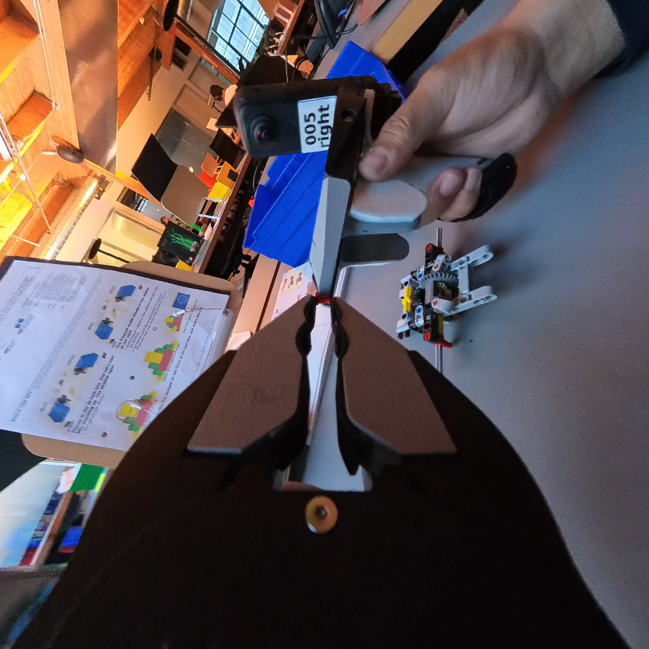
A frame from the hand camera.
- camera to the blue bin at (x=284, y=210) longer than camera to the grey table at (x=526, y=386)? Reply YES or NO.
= YES
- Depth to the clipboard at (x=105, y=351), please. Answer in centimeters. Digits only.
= 45
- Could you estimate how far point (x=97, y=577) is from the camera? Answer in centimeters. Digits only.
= 4
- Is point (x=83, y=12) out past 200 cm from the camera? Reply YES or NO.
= YES
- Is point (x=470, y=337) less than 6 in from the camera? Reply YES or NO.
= NO
